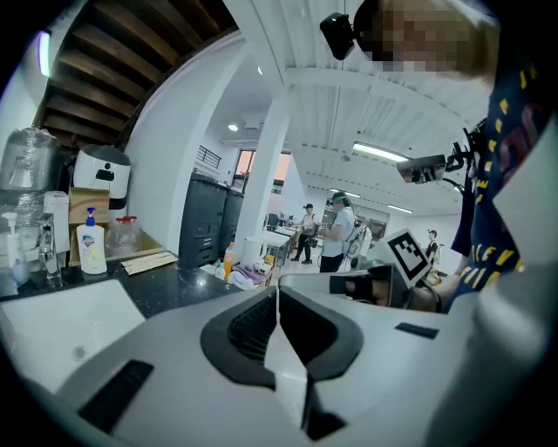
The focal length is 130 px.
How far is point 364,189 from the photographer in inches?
147.42

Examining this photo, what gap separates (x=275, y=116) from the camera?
1388 millimetres

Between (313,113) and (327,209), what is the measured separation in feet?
10.157

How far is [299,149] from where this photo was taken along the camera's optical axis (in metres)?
2.987

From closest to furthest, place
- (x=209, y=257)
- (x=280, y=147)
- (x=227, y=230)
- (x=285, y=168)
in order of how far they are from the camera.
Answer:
(x=209, y=257) → (x=280, y=147) → (x=227, y=230) → (x=285, y=168)

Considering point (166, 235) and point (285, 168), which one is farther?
point (285, 168)

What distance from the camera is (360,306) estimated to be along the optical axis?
0.064 meters

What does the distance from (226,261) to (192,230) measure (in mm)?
515

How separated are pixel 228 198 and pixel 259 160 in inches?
24.79

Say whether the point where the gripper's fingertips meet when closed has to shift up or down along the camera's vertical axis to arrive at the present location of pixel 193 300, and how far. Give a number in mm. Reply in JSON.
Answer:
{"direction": "down", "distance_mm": 166}

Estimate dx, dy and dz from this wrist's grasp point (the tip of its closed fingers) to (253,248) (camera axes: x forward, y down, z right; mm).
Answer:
(887, 145, -206)

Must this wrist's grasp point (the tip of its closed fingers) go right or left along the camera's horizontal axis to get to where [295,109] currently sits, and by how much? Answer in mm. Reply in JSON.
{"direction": "right", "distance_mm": 242}

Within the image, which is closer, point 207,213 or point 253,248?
point 253,248

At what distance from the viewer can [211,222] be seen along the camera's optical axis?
1.231m

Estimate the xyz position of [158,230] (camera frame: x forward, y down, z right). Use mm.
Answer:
(713, 56, -823)

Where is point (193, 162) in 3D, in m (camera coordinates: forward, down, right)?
(0.733, -0.395, -0.563)

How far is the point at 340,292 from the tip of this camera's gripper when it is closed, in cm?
6.2

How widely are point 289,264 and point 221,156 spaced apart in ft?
20.946

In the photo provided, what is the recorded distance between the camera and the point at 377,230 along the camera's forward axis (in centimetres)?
414.8

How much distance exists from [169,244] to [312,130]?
2815 mm

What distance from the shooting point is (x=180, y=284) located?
1.128 ft

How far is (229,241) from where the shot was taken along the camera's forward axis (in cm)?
186.1

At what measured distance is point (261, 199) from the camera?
1.421 meters

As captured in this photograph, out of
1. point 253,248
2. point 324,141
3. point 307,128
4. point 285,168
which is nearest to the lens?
point 253,248

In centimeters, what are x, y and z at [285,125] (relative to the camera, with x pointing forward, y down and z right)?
(146.8, -125.7, 8.6)

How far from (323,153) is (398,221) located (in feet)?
12.449

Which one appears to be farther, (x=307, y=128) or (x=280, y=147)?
(x=307, y=128)
